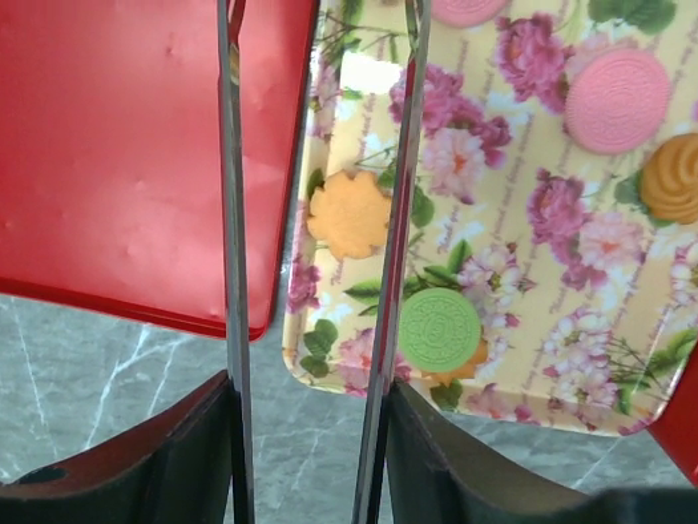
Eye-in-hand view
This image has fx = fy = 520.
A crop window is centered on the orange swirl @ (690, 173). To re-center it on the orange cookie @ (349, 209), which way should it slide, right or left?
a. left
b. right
a. left
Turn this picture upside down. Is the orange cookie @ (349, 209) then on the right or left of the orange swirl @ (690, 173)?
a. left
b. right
b. right
